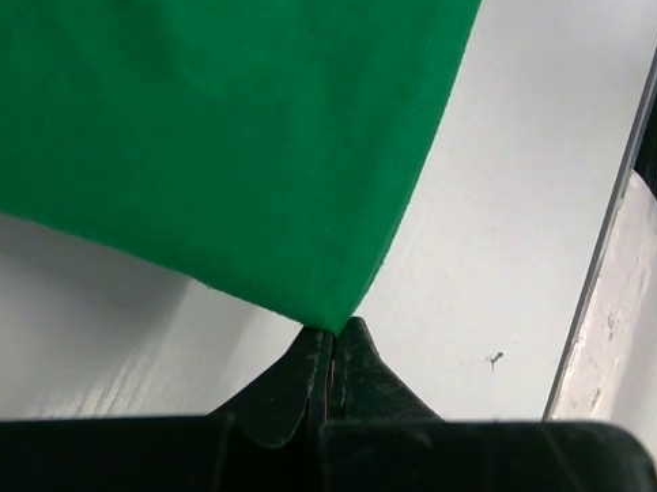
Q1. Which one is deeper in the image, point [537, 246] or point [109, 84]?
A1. point [537, 246]

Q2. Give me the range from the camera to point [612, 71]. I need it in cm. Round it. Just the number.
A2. 37

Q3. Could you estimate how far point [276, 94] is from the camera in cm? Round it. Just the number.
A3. 19

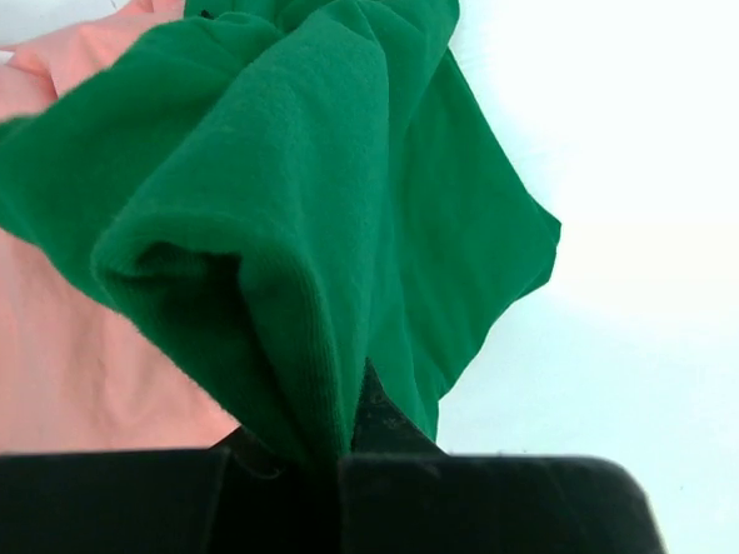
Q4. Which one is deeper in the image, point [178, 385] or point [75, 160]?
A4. point [178, 385]

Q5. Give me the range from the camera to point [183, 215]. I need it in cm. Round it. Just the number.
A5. 7

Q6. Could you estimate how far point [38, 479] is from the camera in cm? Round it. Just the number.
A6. 3

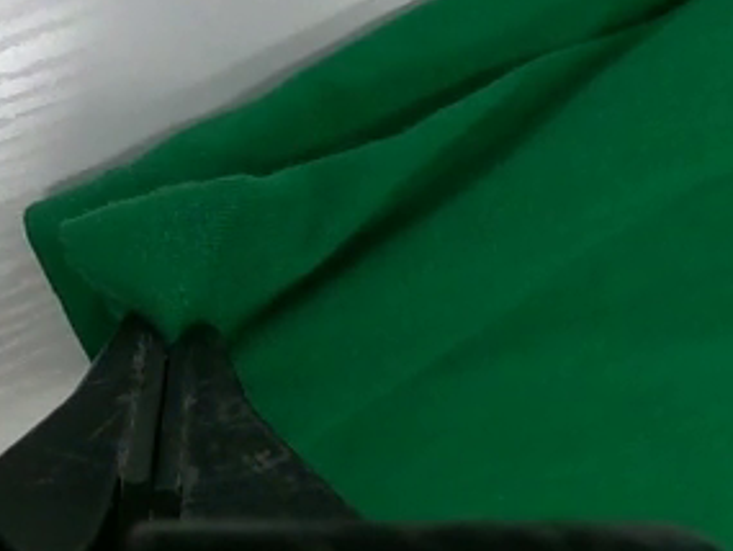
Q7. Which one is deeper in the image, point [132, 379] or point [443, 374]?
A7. point [443, 374]

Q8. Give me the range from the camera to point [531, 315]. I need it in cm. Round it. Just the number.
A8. 19

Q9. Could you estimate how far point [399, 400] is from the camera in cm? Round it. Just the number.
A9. 19

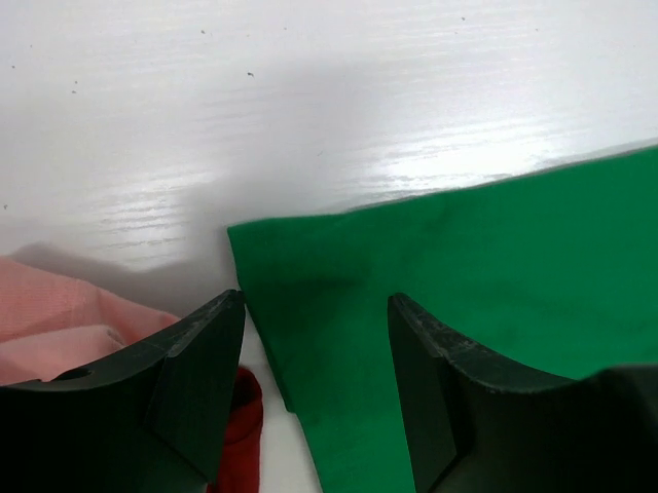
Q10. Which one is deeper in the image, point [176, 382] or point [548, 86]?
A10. point [548, 86]

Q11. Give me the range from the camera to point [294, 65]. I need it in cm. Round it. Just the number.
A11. 16

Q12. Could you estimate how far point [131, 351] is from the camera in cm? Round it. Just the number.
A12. 9

